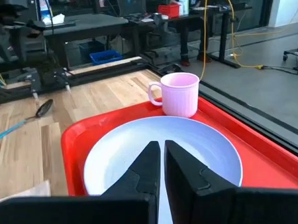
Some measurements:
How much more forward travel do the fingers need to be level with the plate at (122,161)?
Approximately 245 millimetres.
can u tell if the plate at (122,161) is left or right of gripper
I'd say left.
